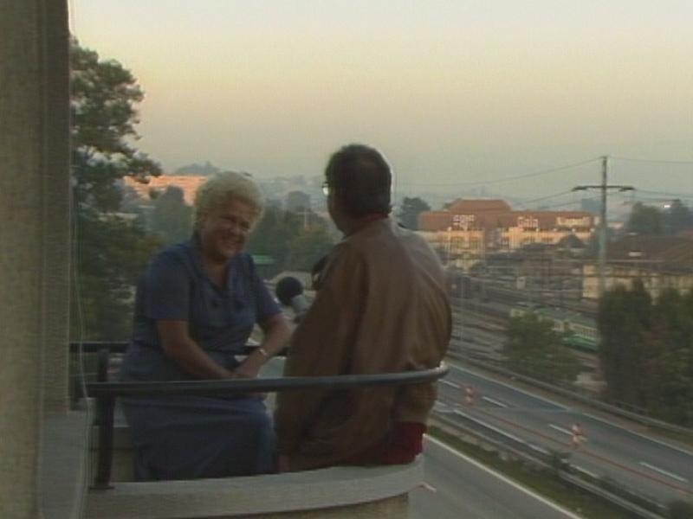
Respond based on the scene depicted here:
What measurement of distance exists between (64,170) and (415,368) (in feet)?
3.66

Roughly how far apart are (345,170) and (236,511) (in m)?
0.99

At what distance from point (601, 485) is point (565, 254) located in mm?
1856

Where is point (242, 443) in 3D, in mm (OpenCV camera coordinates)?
(-301, 531, 4238)

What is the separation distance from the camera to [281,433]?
4191mm

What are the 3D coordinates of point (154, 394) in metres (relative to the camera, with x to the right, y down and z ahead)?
(-0.48, 0.34, 3.70)

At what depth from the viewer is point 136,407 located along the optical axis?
422 centimetres

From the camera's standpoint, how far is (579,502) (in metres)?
9.28

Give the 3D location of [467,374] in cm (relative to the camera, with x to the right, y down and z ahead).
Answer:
(93, 89, 1137)

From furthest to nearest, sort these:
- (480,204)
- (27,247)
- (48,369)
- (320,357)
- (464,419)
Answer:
(464,419) > (480,204) > (320,357) > (48,369) > (27,247)

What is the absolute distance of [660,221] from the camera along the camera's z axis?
40.0 ft

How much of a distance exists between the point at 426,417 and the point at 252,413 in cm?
51

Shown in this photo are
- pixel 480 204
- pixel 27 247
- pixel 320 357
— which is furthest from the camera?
pixel 480 204

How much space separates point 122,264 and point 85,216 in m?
0.39

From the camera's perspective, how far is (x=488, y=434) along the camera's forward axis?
11508 mm

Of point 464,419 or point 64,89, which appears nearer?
point 64,89

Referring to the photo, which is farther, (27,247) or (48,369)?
(48,369)

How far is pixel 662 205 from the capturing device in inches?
475

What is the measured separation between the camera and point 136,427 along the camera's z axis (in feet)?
13.9

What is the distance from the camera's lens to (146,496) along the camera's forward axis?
146 inches

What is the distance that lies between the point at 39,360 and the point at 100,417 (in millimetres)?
1735

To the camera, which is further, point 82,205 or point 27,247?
point 82,205

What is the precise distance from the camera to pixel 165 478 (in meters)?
4.24
